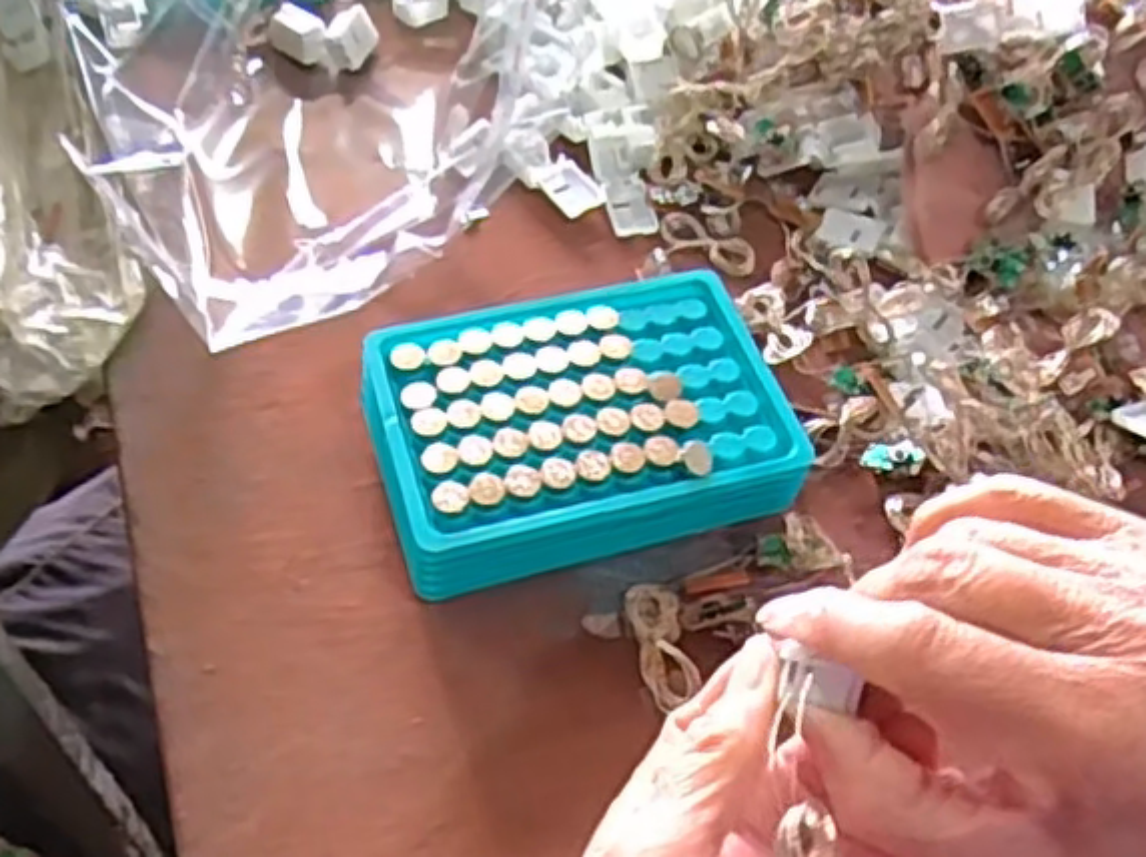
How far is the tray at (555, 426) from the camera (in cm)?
39.6
